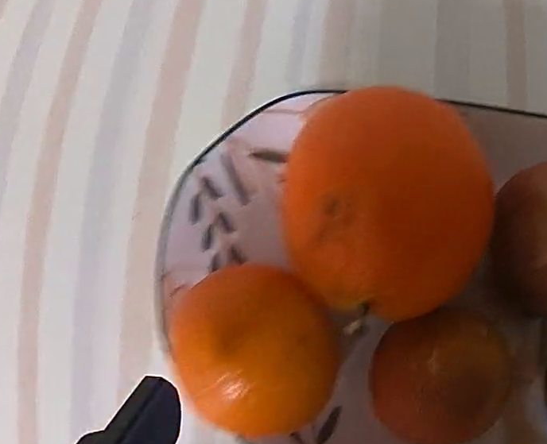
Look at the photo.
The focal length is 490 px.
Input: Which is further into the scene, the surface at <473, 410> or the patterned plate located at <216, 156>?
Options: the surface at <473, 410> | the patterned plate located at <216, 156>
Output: the patterned plate located at <216, 156>
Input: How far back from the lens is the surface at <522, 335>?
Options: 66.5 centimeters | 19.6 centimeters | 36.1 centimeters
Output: 19.6 centimeters
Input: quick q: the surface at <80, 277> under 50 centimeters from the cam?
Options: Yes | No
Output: Yes
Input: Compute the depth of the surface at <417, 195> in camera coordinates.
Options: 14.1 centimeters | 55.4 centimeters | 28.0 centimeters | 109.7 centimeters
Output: 14.1 centimeters
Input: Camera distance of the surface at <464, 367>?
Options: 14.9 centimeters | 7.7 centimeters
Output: 14.9 centimeters
